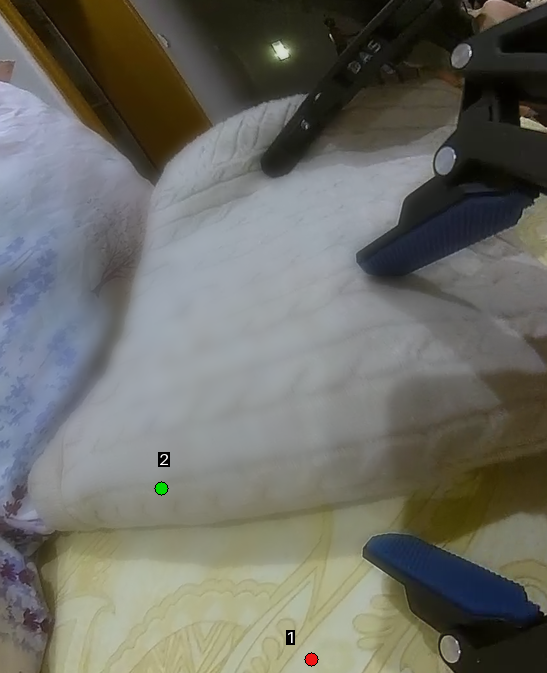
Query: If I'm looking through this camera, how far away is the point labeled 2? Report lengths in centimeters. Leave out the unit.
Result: 13.4
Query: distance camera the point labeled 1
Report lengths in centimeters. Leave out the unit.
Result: 9.5
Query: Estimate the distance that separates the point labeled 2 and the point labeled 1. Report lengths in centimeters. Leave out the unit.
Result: 8.1
